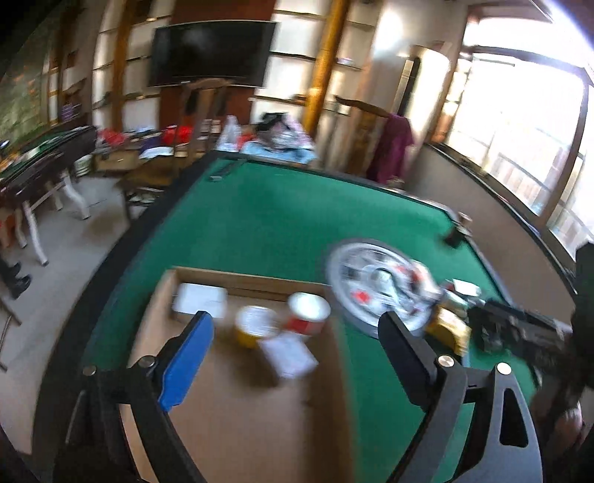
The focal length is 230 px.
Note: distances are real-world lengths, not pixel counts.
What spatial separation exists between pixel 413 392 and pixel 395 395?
0.22 meters

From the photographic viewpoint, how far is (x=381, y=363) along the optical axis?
256 millimetres

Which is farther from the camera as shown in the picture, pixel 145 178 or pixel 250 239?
pixel 145 178

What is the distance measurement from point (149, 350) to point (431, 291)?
41.9 centimetres

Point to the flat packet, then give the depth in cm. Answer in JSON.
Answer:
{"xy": [289, 354], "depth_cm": 20.6}

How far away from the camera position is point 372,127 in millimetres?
1135

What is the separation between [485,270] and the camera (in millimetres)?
488

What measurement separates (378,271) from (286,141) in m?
1.62

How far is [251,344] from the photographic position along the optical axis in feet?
0.75

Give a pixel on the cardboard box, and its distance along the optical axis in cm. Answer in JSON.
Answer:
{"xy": [238, 416], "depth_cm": 17.5}

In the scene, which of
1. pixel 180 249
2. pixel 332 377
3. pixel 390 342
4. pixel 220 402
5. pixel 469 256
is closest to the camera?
pixel 390 342

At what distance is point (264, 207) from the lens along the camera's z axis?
464 mm

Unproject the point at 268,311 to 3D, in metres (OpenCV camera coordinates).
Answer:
(-0.030, 0.065, 0.241)

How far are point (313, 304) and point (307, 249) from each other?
16.7 cm

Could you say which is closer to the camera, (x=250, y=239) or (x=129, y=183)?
(x=250, y=239)

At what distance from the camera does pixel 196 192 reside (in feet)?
1.50

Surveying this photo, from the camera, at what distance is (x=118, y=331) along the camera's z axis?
0.20 m

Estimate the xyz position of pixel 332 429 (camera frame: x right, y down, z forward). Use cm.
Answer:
(3.7, 18.1, 17.9)

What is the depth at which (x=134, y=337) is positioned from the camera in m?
0.20
